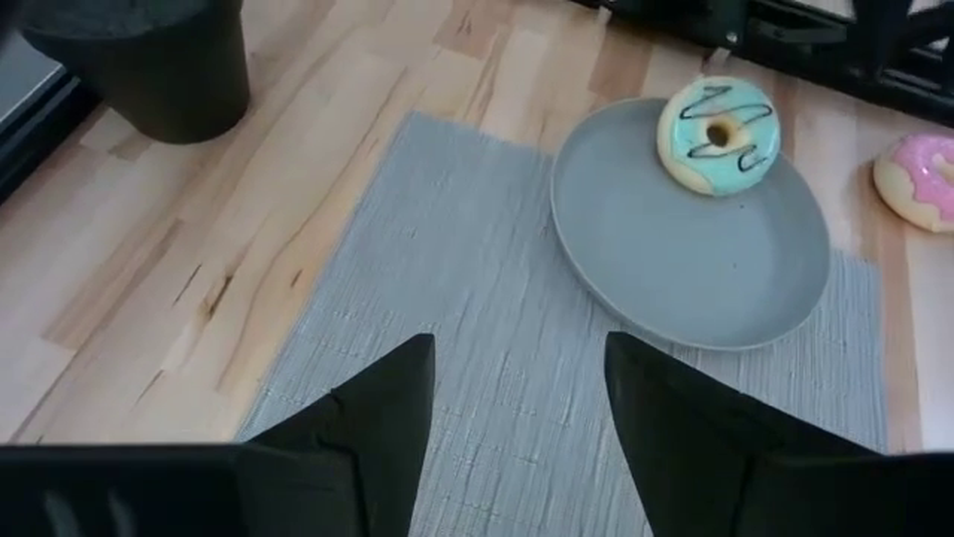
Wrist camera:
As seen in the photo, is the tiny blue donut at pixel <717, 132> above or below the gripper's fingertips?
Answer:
In the photo, the tiny blue donut at pixel <717, 132> is above the gripper's fingertips.
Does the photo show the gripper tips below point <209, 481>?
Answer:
No.
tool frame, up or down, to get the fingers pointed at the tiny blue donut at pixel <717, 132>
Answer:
Move the gripper up.
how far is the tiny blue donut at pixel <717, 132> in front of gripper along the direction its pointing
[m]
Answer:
Still 0.251 m.
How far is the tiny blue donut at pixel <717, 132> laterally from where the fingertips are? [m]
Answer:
Approximately 0.153 m to the right.
